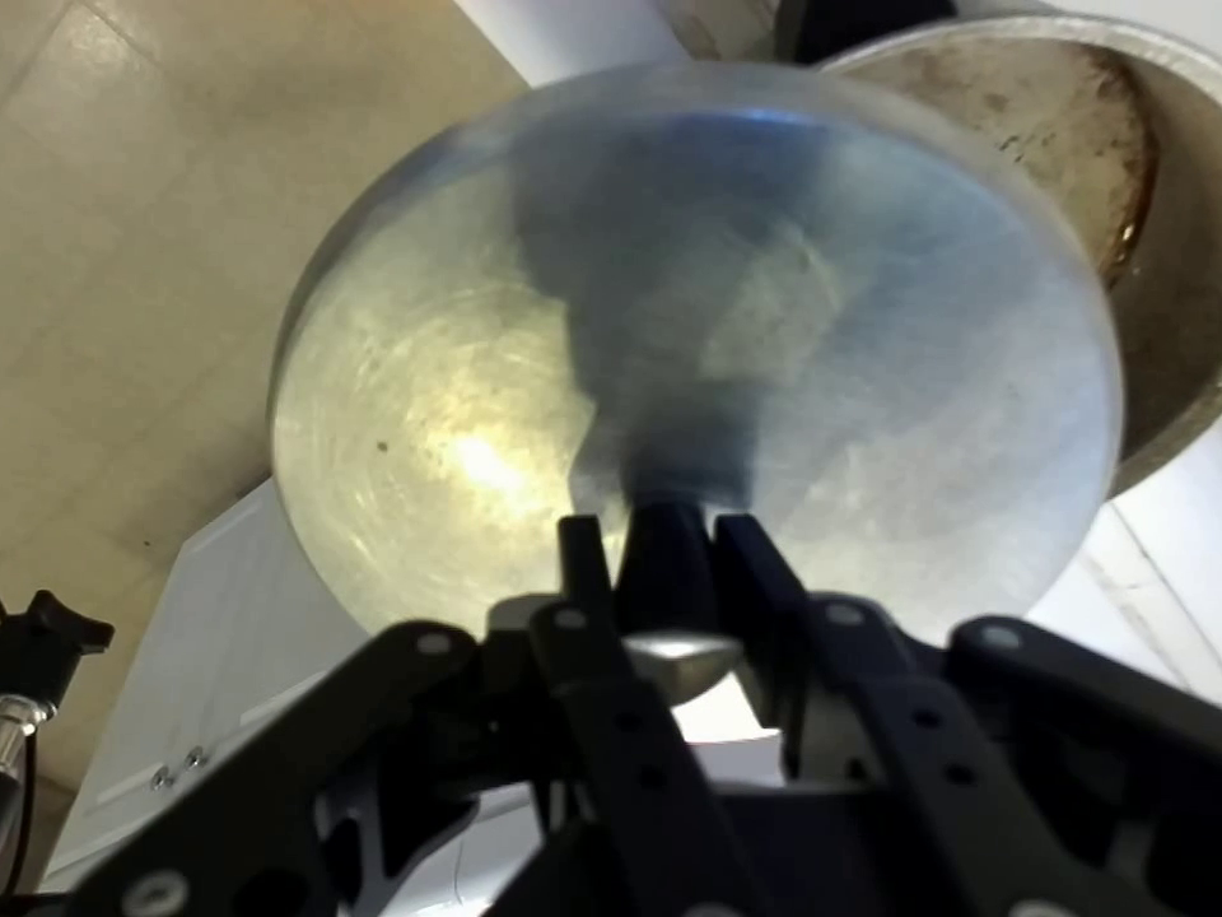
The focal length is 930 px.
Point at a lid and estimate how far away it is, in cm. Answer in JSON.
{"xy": [693, 330], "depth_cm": 14.8}
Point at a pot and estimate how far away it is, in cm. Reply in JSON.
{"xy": [1200, 242], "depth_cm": 23.2}
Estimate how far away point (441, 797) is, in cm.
12.0
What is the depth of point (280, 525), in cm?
138.3
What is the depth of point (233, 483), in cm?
165.9
